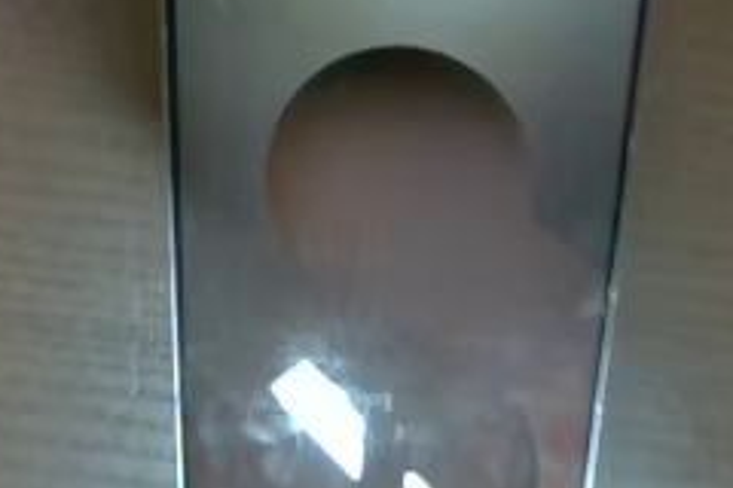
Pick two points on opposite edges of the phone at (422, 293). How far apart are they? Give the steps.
True size: about 7.6 cm
Edges: (174, 270), (609, 311)
Size in pixels = sqrt((609 - 174)^2 + (311 - 270)^2) = 437 px
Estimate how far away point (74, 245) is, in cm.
17.4
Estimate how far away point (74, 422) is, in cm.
18.6
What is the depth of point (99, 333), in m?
0.181
